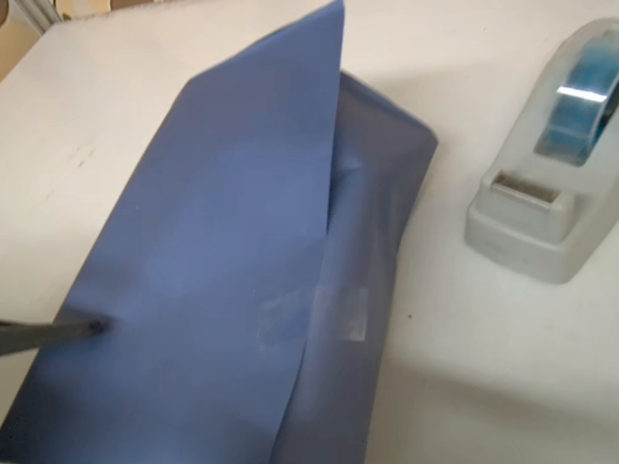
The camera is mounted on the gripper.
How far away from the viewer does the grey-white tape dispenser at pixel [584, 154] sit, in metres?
around 0.205 m

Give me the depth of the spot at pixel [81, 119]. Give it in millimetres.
around 489 mm

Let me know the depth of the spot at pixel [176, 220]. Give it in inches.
around 7.9 in

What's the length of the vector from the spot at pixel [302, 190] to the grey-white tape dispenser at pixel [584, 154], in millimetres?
around 126 mm

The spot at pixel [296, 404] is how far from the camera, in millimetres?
around 143 mm

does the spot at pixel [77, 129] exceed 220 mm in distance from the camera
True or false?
true

